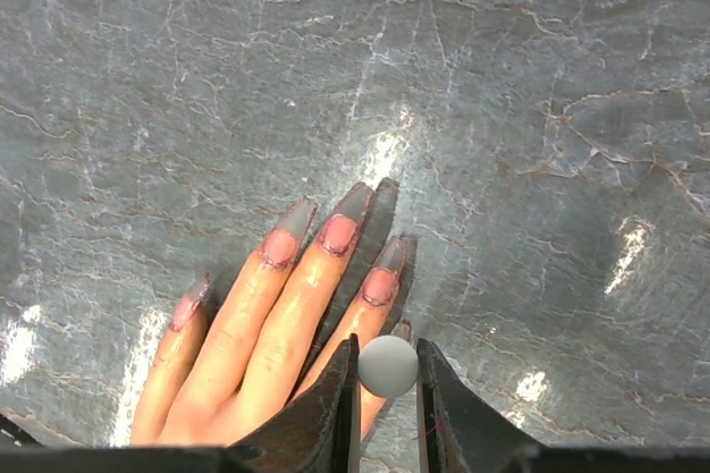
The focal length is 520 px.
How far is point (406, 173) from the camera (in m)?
0.171
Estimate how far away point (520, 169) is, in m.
0.159
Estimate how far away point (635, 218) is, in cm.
15.3
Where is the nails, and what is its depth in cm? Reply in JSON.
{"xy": [335, 234], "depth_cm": 16.1}
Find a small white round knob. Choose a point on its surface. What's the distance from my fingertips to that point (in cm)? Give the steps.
Where the fingertips would meet: at (391, 353), depth ≈ 14.9 cm
Small white round knob: at (389, 367), depth ≈ 13.7 cm
Forward = object depth - fingertip depth = 13.7 - 14.9 = -1.2 cm
Right of the fingertips ≈ 0.0 cm
Down from the fingertips ≈ 0.2 cm
Straight-line distance = √(forward² + right² + down²) = √((-1.2)² + 0.0² + 0.2²) = 1.2 cm
